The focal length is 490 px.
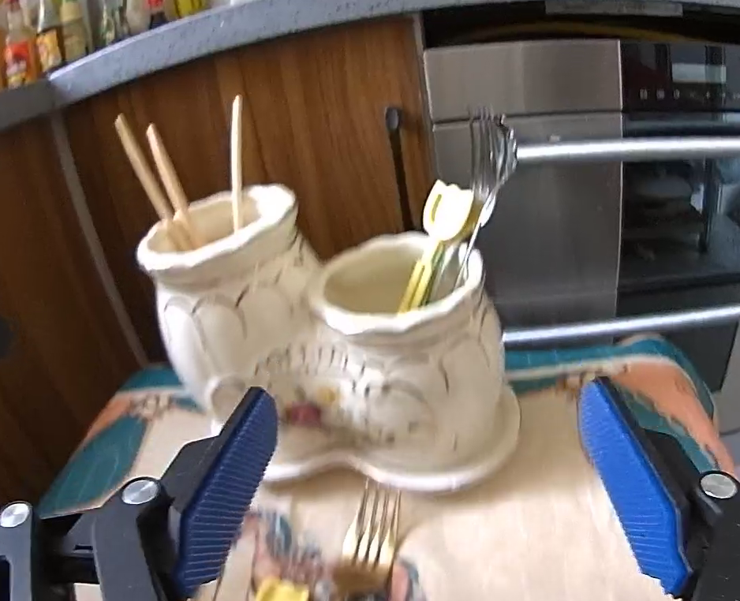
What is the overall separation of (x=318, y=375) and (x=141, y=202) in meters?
0.46

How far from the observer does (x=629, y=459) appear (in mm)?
83

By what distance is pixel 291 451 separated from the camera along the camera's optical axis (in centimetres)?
25.6

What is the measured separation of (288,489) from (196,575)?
0.21 meters

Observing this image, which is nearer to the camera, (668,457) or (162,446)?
(668,457)

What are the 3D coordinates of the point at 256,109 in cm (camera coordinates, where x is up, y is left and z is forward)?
(19.9, 12.5, 47.7)

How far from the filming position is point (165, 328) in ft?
0.73

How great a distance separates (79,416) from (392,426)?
52.5 centimetres

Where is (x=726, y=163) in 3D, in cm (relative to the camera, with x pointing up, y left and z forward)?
(14.8, -39.4, 41.8)

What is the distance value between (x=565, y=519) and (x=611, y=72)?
411mm

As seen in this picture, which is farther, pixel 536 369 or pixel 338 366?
pixel 536 369

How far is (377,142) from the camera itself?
47.8 cm

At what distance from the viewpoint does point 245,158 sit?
508mm

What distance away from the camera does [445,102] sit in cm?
44.6

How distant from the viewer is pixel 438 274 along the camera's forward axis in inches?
9.27

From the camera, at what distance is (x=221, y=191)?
533 mm

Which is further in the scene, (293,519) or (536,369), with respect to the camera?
(536,369)
